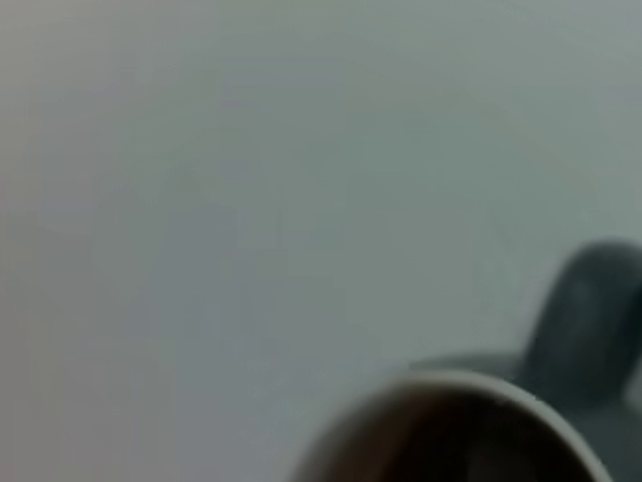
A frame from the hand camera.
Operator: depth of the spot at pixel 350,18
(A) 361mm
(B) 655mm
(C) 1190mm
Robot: A
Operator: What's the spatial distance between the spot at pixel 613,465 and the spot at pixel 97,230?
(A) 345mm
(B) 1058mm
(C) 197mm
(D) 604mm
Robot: C
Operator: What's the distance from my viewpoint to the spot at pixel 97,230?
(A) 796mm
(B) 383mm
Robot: B
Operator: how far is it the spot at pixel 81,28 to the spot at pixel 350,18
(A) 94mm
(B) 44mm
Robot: A
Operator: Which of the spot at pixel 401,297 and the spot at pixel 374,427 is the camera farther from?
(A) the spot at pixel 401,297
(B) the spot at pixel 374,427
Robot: A
